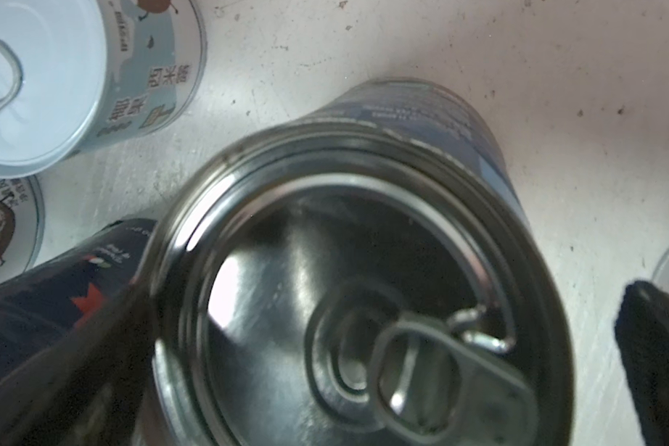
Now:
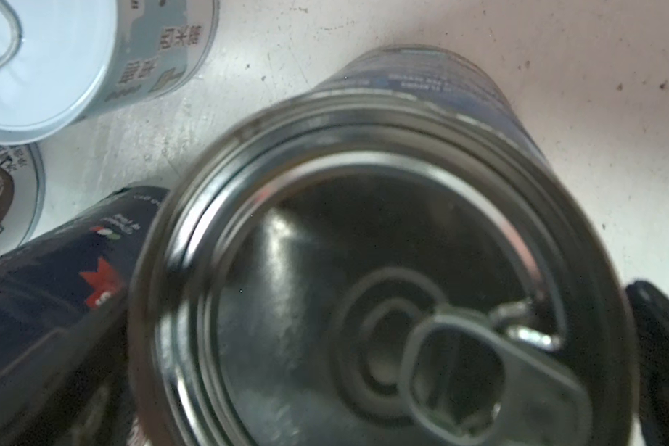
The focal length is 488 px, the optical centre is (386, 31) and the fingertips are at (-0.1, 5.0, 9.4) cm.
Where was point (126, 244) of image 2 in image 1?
[115, 272]
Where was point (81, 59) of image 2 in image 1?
[76, 98]
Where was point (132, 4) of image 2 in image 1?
[121, 47]
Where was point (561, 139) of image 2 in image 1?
[528, 164]
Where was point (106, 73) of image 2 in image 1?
[97, 110]
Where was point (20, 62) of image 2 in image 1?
[21, 102]
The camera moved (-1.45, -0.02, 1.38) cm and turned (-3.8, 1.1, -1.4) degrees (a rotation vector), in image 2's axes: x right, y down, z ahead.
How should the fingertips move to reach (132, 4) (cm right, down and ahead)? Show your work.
Same point in image 1: (121, 47)
Lens distortion: small
Corrected for the turn = (121, 47) rotated by (3.8, -1.1, 1.4) degrees = (109, 8)
Shift in x = 109 − 132 = -23 px
Pixels from centre = 109 − 386 = -277 px
Depth = (focal length × move right − pixels from centre × move ahead) / shift = (488 × (-1.45) − (-277) × 1.38) / (-23) = (-707.6 − (-382.26)) / (-23) = -325.34 / (-23) = 14.1 cm
Right of the camera = (x − centre x) × depth / focal length = (132 − 386) × 14.1 / 488 = -7.3 cm
Down from the camera = (y − centre y) × depth / focal length = (4 − 31) × 14.1 / 488 = -0.8 cm
From the fingertips = (right, down, depth) − fingertips = (-7.3, -0.8, 14.1) − (-0.1, 5.0, 9.4) = (-7.2, -5.8, 4.7) cm
Would closing now pinch that exact spot? no
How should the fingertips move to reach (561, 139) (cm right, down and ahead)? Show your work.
Same point in image 1: (528, 164)
Lens distortion: small
Corrected for the turn = (528, 164) rotated by (3.8, -1.1, 1.4) degrees = (513, 132)
Shift in x = 513 − 561 = -48 px
Pixels from centre = 513 − 386 = 127 px
Depth = (focal length × move right − pixels from centre × move ahead) / shift = (488 × (-1.45) − 127 × 1.38) / (-48) = (-707.6 − 175.26) / (-48) = -882.86 / (-48) = 18.4 cm
Right of the camera ≈ 6.7 cm
Down from the camera ≈ 3.8 cm
From the fingertips = (right, down, depth) − fingertips = (6.7, 3.8, 18.4) − (-0.1, 5.0, 9.4) = (6.8, -1.2, 9.0) cm
Would closing now pinch that exact spot? no
